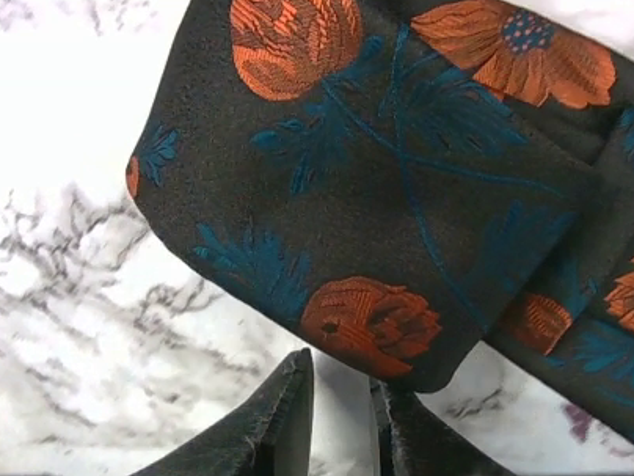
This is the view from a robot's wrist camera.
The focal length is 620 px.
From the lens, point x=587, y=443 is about 5.1in away.
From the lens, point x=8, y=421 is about 7.9in away.
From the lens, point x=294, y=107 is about 3.8in away.
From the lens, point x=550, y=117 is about 4.4in away.
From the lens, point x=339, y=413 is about 6.1in away.
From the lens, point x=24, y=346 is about 7.7in away.
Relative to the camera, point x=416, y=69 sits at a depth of 3.6in.
